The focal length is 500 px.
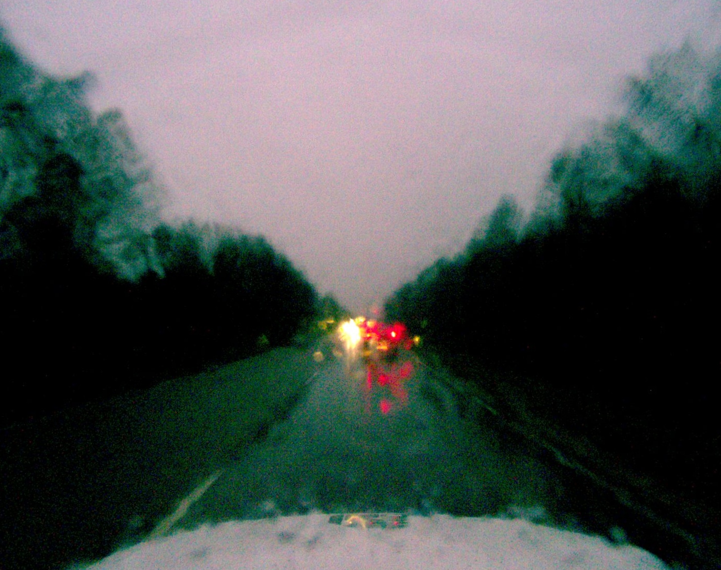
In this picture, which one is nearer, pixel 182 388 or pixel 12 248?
pixel 182 388

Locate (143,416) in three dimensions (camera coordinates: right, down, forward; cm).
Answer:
(-369, 224, 842)

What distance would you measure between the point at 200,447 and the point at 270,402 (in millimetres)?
3542

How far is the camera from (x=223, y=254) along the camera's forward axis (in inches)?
1710

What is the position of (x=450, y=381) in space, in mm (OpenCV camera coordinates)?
(2375, 2552, 12963)

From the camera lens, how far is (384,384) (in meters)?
22.3

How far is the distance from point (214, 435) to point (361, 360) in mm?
15499

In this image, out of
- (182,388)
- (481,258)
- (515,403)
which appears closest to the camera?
(515,403)

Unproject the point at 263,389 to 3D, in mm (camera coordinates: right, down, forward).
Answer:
(-2341, 2537, 11910)

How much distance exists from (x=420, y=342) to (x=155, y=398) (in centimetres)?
2216

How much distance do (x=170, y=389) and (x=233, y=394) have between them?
81.4 inches

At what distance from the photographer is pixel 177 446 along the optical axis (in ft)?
21.0

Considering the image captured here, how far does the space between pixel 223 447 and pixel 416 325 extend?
25.3m

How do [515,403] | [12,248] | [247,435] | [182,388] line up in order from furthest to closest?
[12,248] → [182,388] → [515,403] → [247,435]

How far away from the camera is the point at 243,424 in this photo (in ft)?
25.0

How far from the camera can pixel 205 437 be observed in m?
6.76

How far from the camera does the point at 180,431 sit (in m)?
7.29

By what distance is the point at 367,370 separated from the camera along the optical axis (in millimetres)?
22276

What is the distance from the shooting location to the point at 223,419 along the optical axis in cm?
803

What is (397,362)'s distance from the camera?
22123 mm

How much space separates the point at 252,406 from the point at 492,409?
175 inches

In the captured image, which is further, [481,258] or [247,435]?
[481,258]
